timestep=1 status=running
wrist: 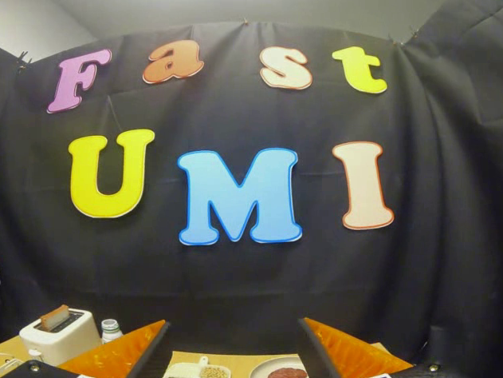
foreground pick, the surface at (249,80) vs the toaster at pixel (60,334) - The toaster at pixel (60,334).
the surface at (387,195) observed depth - 73.5 cm.
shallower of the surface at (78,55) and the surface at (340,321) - The surface at (340,321).
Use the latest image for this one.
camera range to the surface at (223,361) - 54.8 cm.
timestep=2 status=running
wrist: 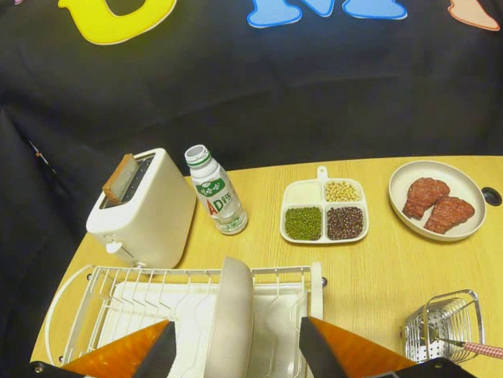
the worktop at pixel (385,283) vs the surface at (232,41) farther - The surface at (232,41).
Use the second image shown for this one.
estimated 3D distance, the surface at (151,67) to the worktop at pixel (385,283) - 67.4 cm.
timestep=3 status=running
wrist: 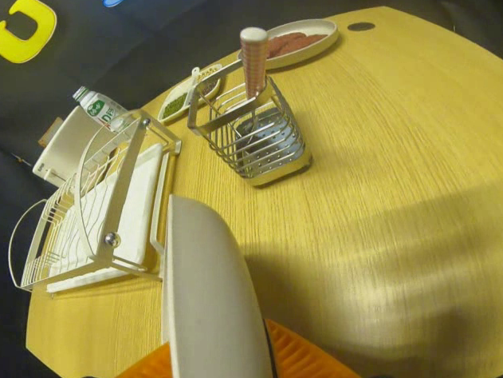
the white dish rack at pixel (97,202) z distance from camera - 44.9 cm.
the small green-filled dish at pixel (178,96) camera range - 51.2 cm.
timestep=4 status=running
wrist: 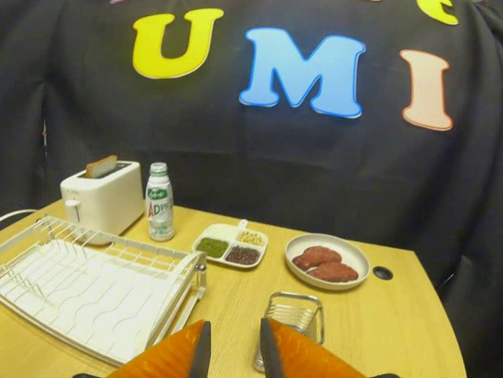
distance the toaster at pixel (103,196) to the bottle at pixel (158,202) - 12.6 cm.
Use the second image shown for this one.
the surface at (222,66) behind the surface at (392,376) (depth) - 45.6 cm.
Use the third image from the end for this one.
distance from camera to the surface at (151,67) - 51.6 cm.
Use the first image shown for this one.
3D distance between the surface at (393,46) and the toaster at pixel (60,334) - 158.0 cm.
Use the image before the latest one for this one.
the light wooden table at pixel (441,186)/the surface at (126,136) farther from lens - The surface at (126,136).
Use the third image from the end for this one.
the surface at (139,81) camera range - 54.0 cm.
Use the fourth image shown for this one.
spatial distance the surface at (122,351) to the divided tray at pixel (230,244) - 35.9 cm.
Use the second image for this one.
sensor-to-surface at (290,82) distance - 52.8 cm.
